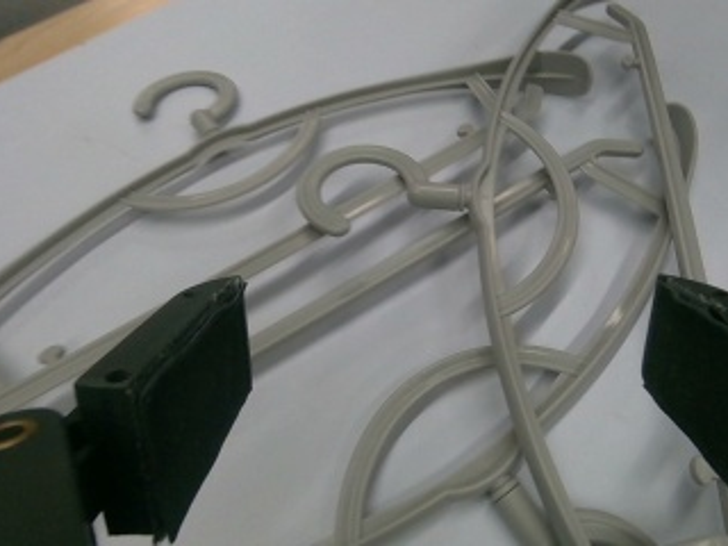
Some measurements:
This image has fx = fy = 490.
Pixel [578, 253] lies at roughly 24.1 cm from the camera.
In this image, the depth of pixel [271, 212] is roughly 27.0 cm.
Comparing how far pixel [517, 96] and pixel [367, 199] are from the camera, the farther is pixel [517, 96].
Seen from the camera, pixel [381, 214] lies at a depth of 26.4 cm.
